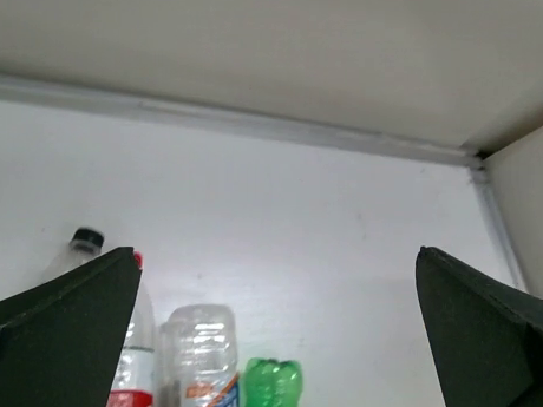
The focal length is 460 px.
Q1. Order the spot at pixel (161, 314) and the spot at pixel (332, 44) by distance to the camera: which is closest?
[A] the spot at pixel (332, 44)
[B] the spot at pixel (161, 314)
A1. B

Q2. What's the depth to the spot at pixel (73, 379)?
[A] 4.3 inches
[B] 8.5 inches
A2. A

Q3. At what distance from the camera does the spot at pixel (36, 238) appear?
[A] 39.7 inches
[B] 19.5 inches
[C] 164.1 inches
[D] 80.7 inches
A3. B

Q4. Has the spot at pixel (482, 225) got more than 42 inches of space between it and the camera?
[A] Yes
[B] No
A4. B

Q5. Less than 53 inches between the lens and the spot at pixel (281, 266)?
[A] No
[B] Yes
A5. B

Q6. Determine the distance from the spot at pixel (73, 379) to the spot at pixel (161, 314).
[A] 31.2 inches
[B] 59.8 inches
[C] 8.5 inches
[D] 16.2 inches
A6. D

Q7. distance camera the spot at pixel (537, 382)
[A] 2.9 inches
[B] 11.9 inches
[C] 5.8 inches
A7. A

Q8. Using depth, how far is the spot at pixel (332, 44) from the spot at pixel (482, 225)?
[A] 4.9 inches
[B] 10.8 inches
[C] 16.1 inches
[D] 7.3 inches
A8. C

